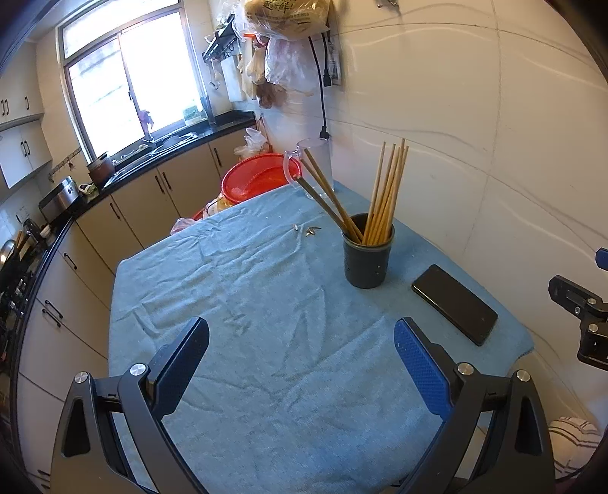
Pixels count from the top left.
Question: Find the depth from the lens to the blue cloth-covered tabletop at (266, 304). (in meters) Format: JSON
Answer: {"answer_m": 0.388}

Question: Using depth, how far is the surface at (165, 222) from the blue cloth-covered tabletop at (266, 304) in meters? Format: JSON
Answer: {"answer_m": 1.391}

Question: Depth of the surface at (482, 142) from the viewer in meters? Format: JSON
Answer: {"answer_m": 0.310}

